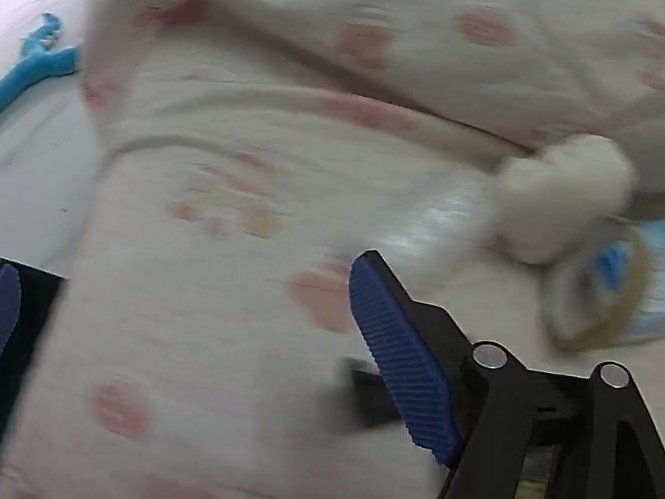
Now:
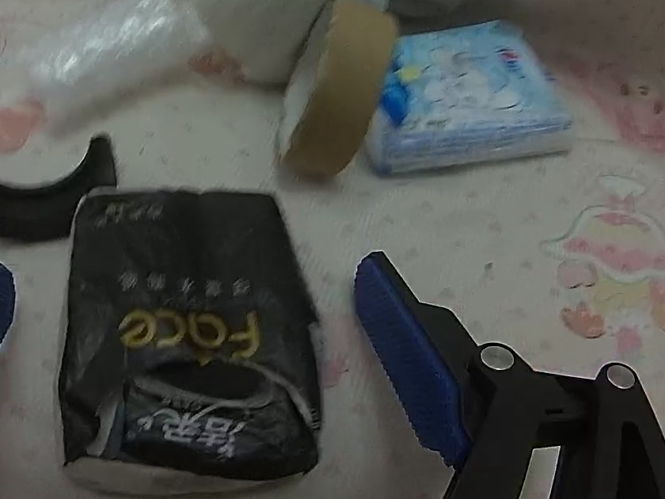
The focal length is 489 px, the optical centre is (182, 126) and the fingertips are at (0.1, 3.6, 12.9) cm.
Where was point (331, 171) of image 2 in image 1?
[590, 350]
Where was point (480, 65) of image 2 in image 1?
out of view
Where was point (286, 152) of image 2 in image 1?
[571, 339]
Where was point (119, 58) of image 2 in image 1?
[446, 246]
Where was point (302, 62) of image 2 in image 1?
[572, 258]
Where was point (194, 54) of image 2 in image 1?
[490, 239]
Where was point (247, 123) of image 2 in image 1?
[522, 301]
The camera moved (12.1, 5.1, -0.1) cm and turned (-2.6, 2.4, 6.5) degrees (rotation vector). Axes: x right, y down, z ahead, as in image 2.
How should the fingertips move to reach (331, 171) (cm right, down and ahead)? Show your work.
Same point in image 1: (590, 350)
Lens distortion: too large to triangulate
Depth ≈ 13.6 cm
Right of the camera ≈ 4.3 cm
Down from the camera ≈ 1.3 cm
From the fingertips = (right, down, depth) - fingertips = (4.3, 1.3, 13.6) - (0.1, 3.6, 12.9) = (4.2, -2.3, 0.7) cm
Between the fingers? no
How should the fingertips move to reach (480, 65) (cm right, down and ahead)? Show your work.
Same point in image 1: out of view, so can't triangulate
Depth ≈ 14.3 cm
Right of the camera ≈ 10.2 cm
Down from the camera ≈ -2.1 cm
From the fingertips = (right, down, depth) - fingertips = (10.2, -2.1, 14.3) - (0.1, 3.6, 12.9) = (10.1, -5.7, 1.4) cm
Between the fingers? no
